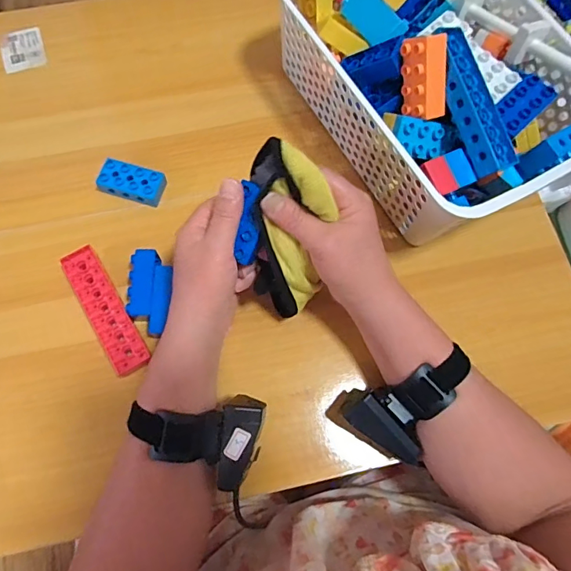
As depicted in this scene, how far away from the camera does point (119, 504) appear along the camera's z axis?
0.328 meters

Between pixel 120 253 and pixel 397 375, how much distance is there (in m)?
0.290

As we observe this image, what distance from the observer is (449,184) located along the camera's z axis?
383 millimetres

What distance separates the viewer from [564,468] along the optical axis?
35.9 centimetres

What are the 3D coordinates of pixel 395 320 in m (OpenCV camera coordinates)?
(0.085, 0.028, 0.360)

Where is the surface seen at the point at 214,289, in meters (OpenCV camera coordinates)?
(-0.056, 0.003, 0.340)

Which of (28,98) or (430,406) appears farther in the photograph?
(28,98)

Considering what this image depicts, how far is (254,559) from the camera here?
40.1 centimetres

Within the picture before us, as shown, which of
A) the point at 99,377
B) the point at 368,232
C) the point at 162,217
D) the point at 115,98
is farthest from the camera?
the point at 115,98

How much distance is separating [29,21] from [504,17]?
536mm

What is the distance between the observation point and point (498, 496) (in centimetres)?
35.5

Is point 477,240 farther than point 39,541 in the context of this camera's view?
Yes

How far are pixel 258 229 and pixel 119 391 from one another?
0.200 metres

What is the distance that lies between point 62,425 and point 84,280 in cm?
13.4

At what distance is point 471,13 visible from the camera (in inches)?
17.89

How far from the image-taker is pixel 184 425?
339 mm

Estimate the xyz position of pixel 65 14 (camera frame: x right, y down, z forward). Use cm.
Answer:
(-27.1, -33.3, 52.7)

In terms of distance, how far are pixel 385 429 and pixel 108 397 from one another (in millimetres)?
248

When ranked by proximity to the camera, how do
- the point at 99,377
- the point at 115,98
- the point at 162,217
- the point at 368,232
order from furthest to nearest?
the point at 115,98 → the point at 162,217 → the point at 99,377 → the point at 368,232

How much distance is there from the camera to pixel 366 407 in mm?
377

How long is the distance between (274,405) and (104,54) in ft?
1.500

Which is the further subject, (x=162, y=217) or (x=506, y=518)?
(x=162, y=217)

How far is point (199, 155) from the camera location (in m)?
0.483
